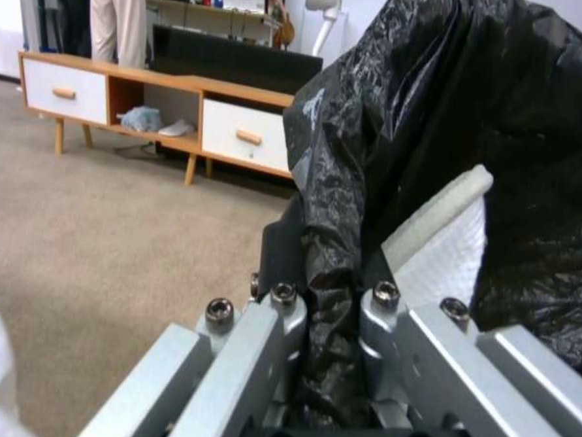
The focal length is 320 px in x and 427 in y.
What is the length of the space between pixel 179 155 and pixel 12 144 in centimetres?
85.0

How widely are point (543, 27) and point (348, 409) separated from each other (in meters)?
0.17

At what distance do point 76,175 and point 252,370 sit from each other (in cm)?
171.9

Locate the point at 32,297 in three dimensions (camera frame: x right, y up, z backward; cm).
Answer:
(-65.6, -15.2, -78.5)

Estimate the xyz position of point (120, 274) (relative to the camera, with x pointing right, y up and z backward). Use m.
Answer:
(-0.508, -0.125, -0.931)

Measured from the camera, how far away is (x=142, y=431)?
6.1 centimetres

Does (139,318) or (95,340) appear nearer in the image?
(95,340)

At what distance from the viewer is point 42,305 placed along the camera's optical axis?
0.77 m

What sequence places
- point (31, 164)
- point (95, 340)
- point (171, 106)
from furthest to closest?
point (171, 106)
point (31, 164)
point (95, 340)

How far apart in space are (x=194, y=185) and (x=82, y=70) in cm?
67.0

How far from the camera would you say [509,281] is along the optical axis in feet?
0.61

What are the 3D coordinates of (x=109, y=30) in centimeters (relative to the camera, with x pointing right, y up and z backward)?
(-122.0, 94.5, -208.9)

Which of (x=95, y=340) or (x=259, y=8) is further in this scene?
(x=259, y=8)

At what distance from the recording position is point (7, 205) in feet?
3.70

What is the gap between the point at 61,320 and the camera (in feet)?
2.44

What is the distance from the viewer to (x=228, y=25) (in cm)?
247.3

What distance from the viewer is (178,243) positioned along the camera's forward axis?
1.14 m

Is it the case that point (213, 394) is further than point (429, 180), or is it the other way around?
point (429, 180)

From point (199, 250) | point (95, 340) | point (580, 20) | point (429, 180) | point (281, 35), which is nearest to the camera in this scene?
point (429, 180)

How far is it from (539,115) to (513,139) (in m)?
0.01

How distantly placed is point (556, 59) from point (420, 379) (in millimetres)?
158

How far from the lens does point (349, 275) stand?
9.7 centimetres

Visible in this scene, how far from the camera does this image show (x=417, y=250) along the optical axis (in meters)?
0.14
